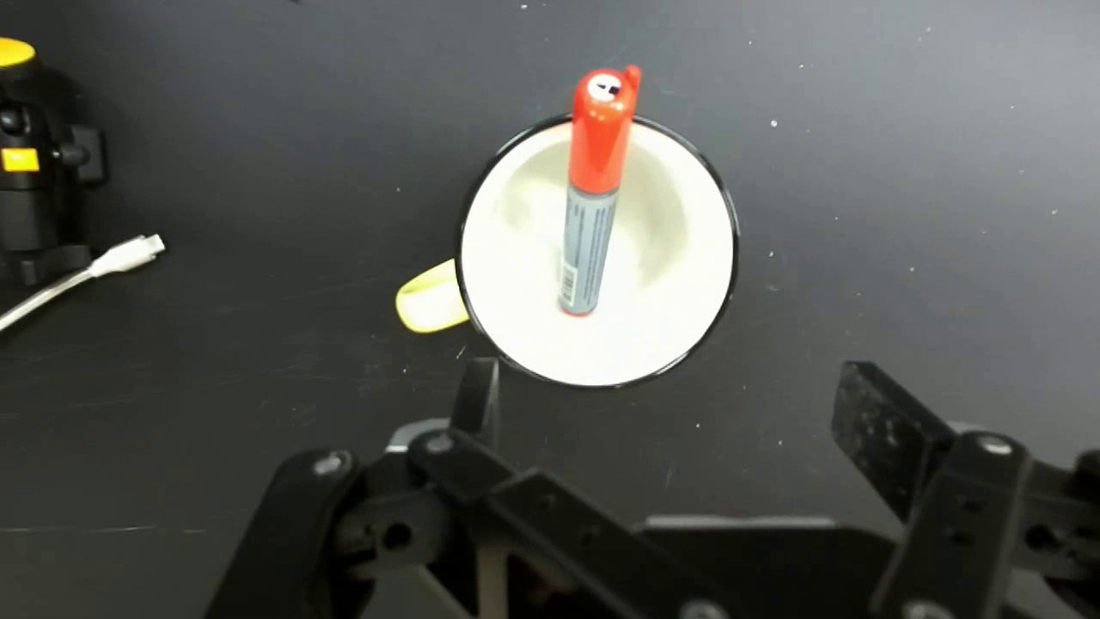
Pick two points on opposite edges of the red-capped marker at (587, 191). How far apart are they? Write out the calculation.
Actual size ≈ 7.9 cm
Edge pixels: (564, 308), (611, 70)
Apparent size = √((611 − 564)² + (308 − 70)²) = 243 px
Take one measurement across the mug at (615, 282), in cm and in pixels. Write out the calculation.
Actual size ≈ 9.2 cm
Edge pixels: (475, 183), (700, 342)
Apparent size = √((700 − 475)² + (342 − 183)²) = 276 px
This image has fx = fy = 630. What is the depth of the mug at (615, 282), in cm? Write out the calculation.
Distance = focal length × actual size / apparent size = 630 × 9.2 / 276 = 21.0 cm
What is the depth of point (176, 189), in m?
0.285
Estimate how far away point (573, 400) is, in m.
0.322
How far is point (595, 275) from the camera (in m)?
0.217
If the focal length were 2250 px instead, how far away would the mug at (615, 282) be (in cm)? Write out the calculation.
Distance = focal length × actual size / apparent size = 2250 × 9.2 / 276 = 75.0 cm
